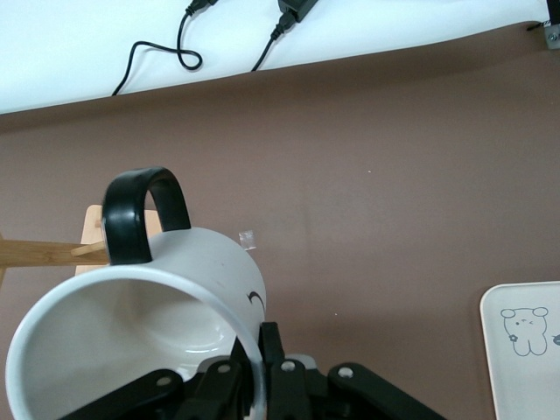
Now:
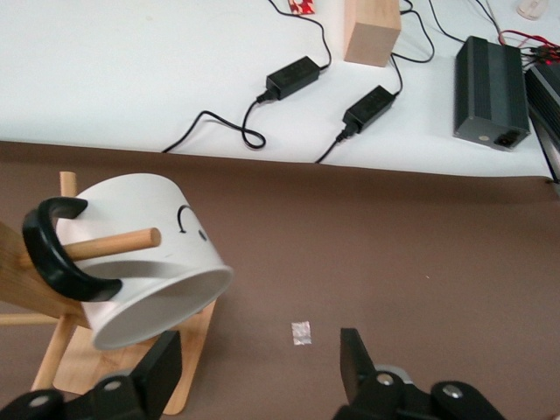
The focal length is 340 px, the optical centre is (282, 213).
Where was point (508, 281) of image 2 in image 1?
[461, 161]
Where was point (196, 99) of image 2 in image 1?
[133, 29]
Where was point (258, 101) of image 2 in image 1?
[188, 13]
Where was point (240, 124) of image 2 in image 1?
[175, 46]
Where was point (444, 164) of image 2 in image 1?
[400, 35]
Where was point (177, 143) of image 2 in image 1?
[122, 82]
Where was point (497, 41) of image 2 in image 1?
out of view
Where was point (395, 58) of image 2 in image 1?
out of view
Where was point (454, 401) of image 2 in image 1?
on the gripper
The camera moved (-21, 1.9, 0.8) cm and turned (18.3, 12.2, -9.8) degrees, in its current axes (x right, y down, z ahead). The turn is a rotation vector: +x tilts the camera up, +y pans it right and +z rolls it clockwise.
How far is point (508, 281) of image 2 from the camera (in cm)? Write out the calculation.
In image 1: (461, 161)
Lens distortion: small
Corrected for the turn = (461, 161) rotated by (-18.3, -12.2, 9.8) degrees = (375, 294)
Disparity in x = 375 − 508 = -133 px
Pixels from centre = 375 − 282 = 93 px
Depth = (focal length × move right − pixels from centre × move ahead) / disparity = (340 × (-21) − 93 × 0.8) / (-133) = (-7140 − 74.4) / (-133) = -7214.4 / (-133) = 54.2 cm
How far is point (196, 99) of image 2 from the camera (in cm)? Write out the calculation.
In image 1: (133, 29)
Lens distortion: small
Corrected for the turn = (133, 29) rotated by (-18.3, -12.2, 9.8) degrees = (88, 113)
Disparity in x = 88 − 196 = -108 px
Pixels from centre = 88 − 282 = -194 px
Depth = (focal length × move right − pixels from centre × move ahead) / disparity = (340 × (-21) − (-194) × 0.8) / (-108) = (-7140 − (-155.2)) / (-108) = -6984.8 / (-108) = 64.7 cm
